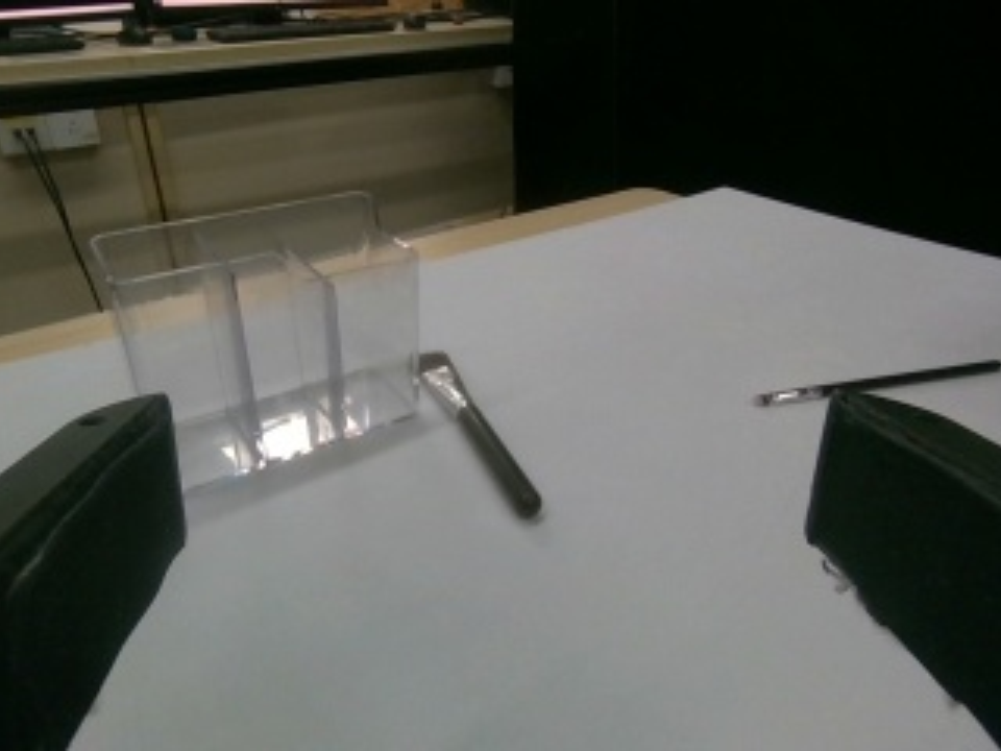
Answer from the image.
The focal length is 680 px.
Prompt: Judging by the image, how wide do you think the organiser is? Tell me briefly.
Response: Maybe 12.3 cm.

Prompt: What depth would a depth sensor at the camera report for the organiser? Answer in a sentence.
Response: That's 26.9 cm.

